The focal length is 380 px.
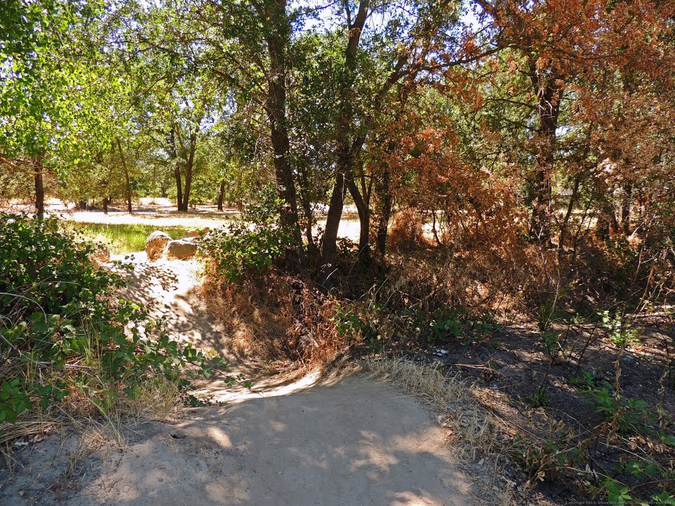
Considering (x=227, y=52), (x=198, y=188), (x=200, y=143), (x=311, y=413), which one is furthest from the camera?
(x=198, y=188)

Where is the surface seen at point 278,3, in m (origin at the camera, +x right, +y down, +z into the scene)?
(-1.02, -4.30, 6.50)

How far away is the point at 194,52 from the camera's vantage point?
6.92 metres

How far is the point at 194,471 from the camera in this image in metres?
2.51

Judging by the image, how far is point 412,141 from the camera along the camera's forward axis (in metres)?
6.65

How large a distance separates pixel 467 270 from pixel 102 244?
20.0 feet

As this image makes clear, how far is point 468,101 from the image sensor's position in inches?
271

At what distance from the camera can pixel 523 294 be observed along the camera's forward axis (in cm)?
640

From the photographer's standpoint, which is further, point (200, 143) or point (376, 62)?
point (200, 143)

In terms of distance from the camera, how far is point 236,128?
6969mm

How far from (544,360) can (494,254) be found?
285 centimetres

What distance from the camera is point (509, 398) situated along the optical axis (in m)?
3.64

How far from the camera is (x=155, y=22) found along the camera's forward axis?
22.5 feet

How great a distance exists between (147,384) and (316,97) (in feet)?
16.9

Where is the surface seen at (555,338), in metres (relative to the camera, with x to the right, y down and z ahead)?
(2.58, 1.02, 4.48)

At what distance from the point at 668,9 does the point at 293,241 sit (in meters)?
7.69

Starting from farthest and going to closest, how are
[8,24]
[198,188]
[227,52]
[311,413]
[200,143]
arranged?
[198,188], [200,143], [227,52], [8,24], [311,413]

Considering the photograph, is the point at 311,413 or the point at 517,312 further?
the point at 517,312

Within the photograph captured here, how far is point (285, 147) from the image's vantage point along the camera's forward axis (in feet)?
23.9

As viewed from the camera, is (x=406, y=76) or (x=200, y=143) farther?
(x=200, y=143)

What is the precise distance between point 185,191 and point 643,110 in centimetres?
2480

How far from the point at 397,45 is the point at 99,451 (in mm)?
7184

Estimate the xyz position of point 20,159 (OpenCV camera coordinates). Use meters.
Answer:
(-8.26, -2.43, 9.82)
